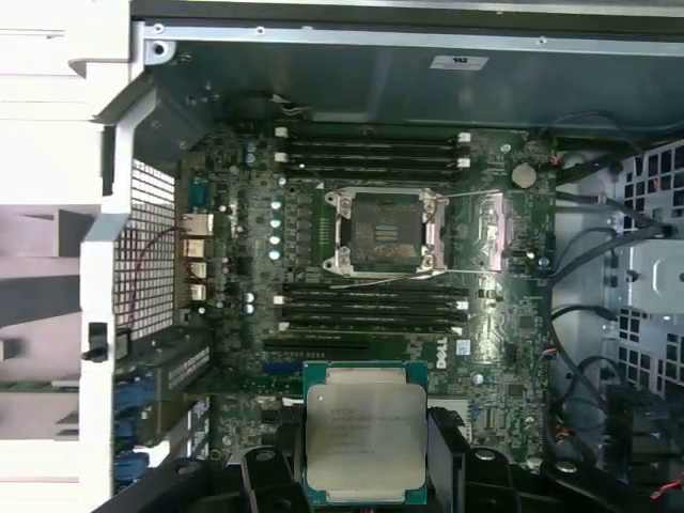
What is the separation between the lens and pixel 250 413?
358 mm

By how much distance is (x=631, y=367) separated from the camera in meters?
0.350

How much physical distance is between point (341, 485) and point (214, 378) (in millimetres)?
198

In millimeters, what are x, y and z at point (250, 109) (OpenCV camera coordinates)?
(-71, -119, 330)

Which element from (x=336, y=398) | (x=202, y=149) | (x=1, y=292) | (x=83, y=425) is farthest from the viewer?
(x=202, y=149)

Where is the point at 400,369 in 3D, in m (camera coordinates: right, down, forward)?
(0.021, 0.039, 0.155)

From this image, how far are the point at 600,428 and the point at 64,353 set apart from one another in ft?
1.526

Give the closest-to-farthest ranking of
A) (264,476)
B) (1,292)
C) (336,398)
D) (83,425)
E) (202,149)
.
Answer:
(264,476), (336,398), (83,425), (1,292), (202,149)

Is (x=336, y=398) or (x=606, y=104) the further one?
(x=606, y=104)

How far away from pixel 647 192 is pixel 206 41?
1.124 ft

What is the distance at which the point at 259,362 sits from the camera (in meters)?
0.359

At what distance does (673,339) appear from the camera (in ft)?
0.998

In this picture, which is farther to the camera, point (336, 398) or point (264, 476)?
point (336, 398)

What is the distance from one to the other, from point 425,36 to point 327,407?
0.179 m

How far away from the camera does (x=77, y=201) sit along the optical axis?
371 mm

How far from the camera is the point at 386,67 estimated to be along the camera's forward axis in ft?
0.845

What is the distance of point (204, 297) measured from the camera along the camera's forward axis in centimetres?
34.4

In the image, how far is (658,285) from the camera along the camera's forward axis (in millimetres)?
276

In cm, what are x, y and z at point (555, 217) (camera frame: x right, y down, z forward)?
(18.2, -3.8, 35.9)

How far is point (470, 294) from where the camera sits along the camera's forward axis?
0.359m

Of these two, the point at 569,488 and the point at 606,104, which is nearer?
the point at 569,488

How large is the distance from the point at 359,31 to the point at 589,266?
11.48 inches

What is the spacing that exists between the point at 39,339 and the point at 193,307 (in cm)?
14.8
